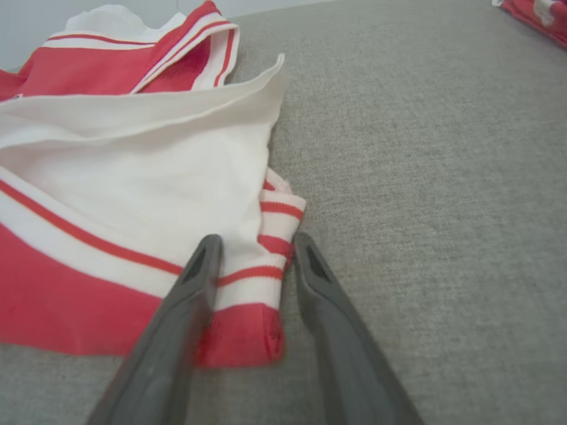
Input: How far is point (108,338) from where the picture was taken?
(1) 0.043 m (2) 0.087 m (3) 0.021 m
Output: (2)
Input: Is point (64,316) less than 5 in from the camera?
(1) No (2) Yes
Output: (2)
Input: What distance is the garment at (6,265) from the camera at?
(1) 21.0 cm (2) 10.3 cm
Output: (2)
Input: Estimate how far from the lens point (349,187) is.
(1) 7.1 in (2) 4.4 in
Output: (2)
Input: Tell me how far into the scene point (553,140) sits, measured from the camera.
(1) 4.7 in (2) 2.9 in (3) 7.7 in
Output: (1)
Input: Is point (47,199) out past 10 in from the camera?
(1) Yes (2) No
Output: (2)
